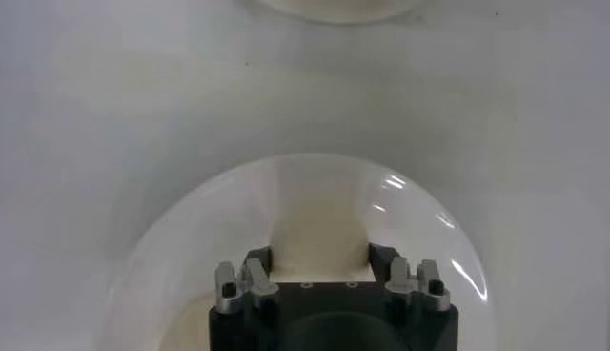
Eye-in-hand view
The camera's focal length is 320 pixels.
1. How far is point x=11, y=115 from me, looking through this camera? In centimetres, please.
23.3 centimetres
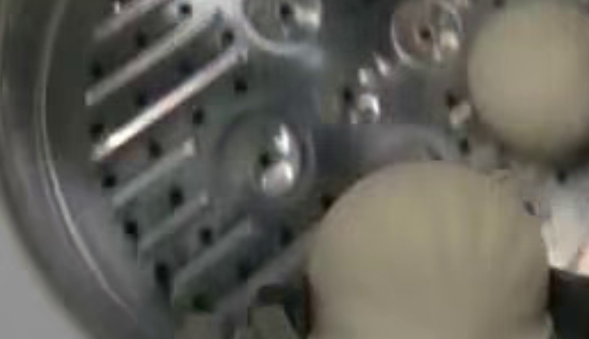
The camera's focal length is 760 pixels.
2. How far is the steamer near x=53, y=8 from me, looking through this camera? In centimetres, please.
35.5 centimetres
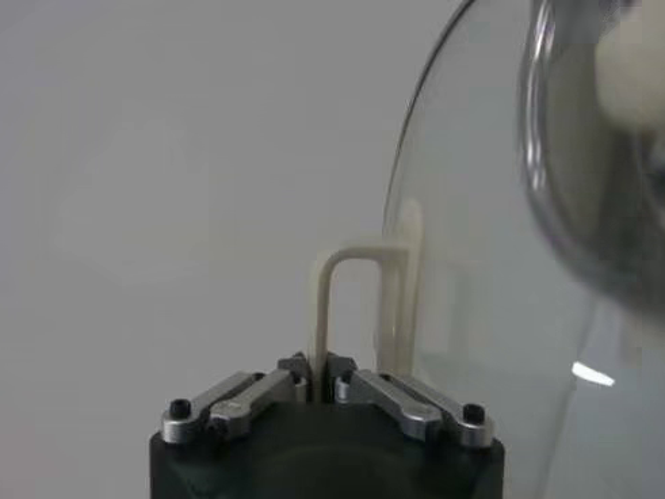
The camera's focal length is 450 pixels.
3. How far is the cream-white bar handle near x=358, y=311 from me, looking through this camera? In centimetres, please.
53.2 centimetres
